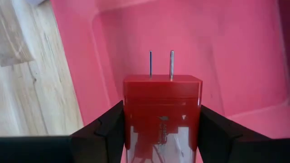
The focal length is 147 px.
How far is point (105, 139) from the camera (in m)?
0.060
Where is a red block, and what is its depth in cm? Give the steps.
Pixel: (161, 98)
Opposite edges: (125, 118), (198, 118)
Apparent size = 198 - 125 = 73 px
Real size ≈ 4.2 cm
Depth = focal length × real size / apparent size = 147 × 4.2 / 73 = 8.5 cm
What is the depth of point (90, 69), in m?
0.181
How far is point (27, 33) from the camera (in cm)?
17.7
